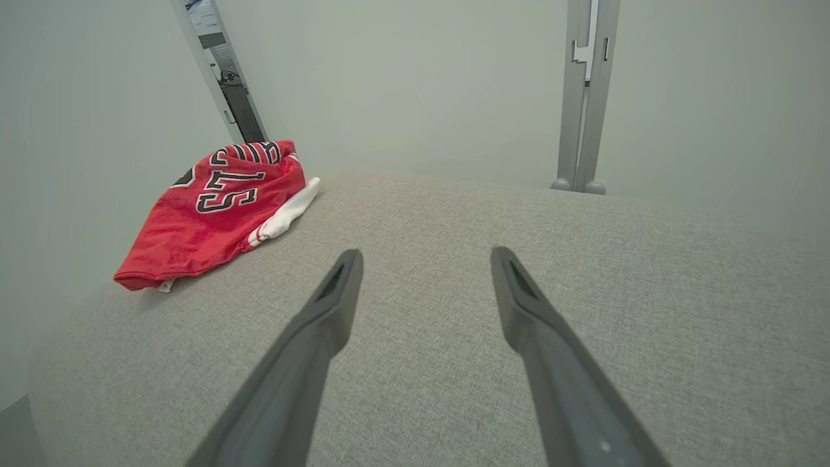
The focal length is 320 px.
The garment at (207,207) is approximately 11.4 cm in width.
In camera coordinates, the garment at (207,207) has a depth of 37.0 cm.
